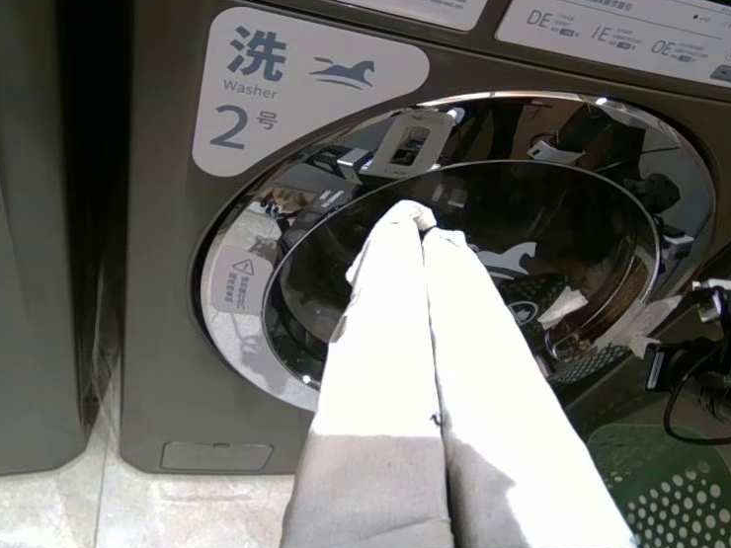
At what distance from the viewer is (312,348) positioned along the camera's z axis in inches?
31.68

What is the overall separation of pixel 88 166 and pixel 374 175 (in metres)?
0.281

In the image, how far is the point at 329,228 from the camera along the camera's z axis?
61.9cm

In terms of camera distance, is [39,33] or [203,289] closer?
[39,33]

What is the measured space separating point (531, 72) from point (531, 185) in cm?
14.1

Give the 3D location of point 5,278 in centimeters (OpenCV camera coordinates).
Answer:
(-35.2, 0.5, 62.4)

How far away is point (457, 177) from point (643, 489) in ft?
2.877

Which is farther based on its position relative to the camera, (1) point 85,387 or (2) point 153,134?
(1) point 85,387

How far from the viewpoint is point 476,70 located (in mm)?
478

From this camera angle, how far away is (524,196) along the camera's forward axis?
2.027 ft

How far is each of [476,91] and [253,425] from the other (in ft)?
2.019

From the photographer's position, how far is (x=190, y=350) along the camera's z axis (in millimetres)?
757

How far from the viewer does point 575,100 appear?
1.681 ft

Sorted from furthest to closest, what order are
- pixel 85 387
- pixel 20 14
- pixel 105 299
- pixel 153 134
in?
pixel 85 387, pixel 105 299, pixel 153 134, pixel 20 14

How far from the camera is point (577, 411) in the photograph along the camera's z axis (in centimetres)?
112.1

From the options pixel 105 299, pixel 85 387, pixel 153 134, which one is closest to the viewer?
pixel 153 134

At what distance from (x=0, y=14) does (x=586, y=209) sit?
52.5 cm

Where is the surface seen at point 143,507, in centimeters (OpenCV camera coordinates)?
(-37.1, 38.8, 106.8)

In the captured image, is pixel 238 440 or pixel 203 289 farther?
pixel 238 440

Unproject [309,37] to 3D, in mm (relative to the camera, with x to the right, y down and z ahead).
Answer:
(-39, -165, 448)

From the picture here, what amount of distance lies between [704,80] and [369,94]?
0.864ft

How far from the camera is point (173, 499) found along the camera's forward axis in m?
1.087

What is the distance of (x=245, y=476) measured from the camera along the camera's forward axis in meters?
1.093
